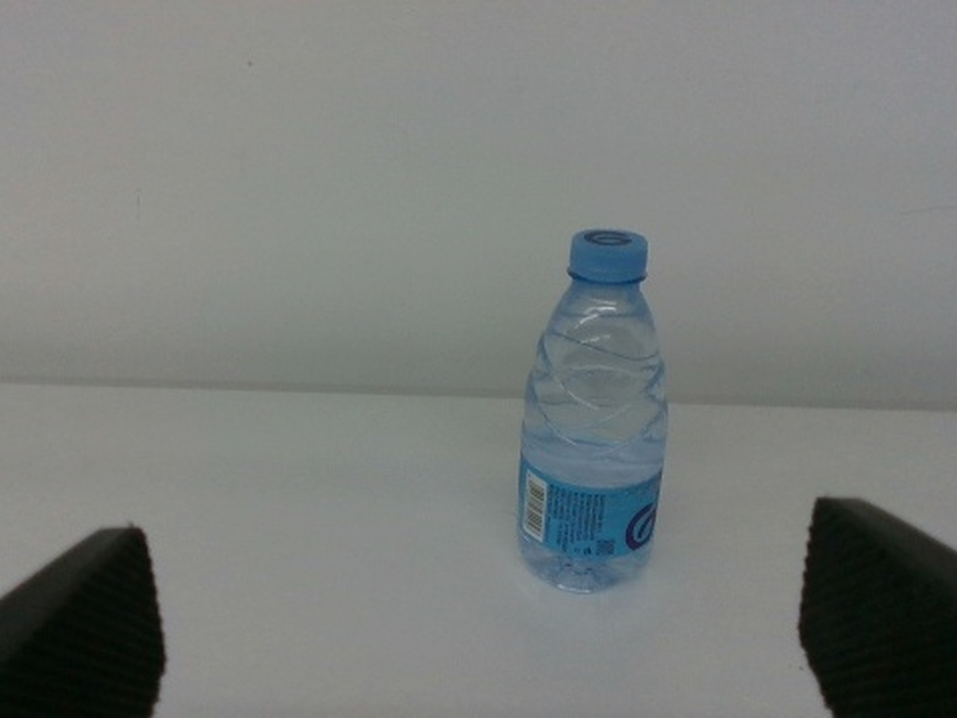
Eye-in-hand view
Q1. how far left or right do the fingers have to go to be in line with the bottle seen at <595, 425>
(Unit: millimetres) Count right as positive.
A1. +54

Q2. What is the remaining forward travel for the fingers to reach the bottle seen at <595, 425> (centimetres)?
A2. 23.9

